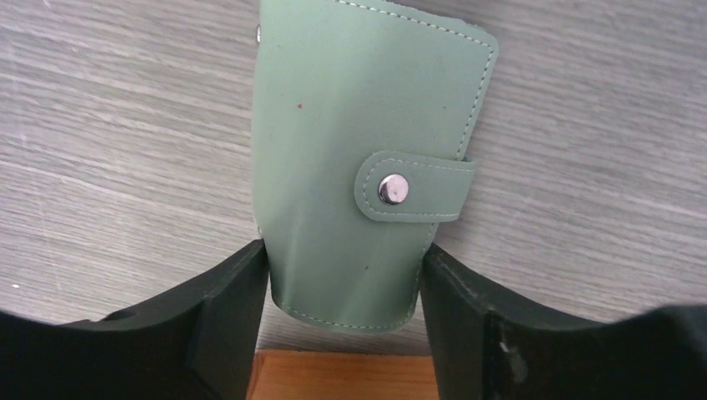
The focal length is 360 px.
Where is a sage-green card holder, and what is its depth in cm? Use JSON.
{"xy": [374, 68], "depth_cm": 10.1}
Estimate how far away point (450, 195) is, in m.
0.120
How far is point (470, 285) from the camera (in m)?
0.095
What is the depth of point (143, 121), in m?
0.138
